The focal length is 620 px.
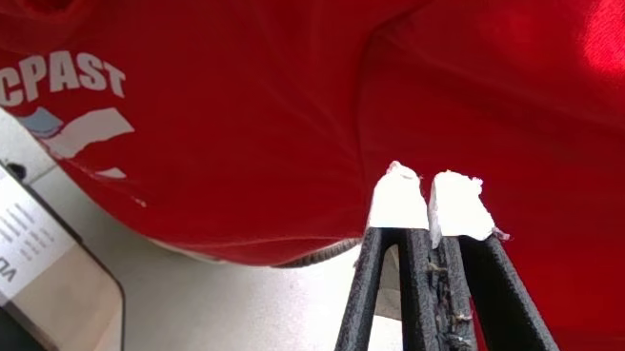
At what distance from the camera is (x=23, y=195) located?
2.335 ft

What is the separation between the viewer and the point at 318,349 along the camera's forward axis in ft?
3.47

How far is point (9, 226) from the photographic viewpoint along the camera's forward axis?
0.70 m

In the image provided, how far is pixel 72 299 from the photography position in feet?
2.33

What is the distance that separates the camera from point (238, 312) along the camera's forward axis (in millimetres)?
1022

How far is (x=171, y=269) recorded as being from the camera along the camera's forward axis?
999 millimetres

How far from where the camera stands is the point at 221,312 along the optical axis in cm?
101.3

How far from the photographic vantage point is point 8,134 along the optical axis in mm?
962
